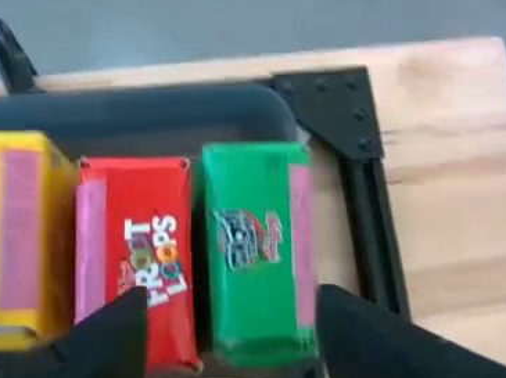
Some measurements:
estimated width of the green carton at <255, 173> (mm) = 35
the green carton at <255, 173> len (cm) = 7.6
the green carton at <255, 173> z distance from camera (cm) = 15.6
